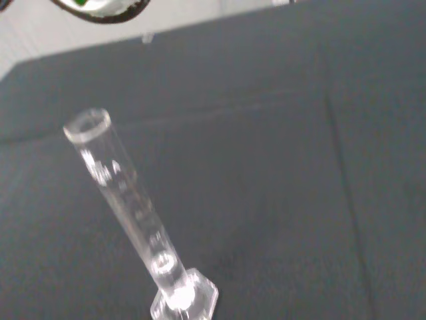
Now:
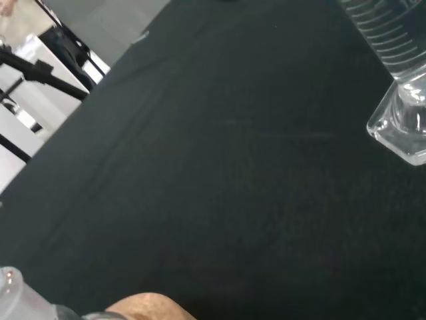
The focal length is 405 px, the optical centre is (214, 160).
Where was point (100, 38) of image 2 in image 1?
out of view
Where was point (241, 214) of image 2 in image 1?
[93, 306]
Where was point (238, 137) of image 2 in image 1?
[91, 245]
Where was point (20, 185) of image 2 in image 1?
out of view
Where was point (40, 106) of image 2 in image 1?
out of view
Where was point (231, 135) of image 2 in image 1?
[86, 241]
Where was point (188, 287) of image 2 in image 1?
out of view
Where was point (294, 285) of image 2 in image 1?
out of view
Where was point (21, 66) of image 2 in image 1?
out of view
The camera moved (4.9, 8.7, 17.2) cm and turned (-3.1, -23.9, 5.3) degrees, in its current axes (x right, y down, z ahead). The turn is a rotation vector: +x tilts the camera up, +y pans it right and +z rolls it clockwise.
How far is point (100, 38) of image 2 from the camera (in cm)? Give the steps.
Same point in image 1: out of view, so can't triangulate
Depth ≈ 166.9 cm
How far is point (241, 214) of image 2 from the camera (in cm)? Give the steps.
Same point in image 1: (93, 306)
Lens distortion: small
Without the rotation = (93, 306) rotated by (3.1, 23.9, -5.3) degrees = (278, 280)
Disparity in y = 280 - 214 = 66 px
Pixels from centre = 280 - 160 = 120 px
Depth = (focal length · move down - pixels from centre · move ahead) / disparity = (405 · 8.7 - 120 · 17.2) / 66 = (3523.5 - 2064) / 66 = 1459.5 / 66 = 22.1 cm
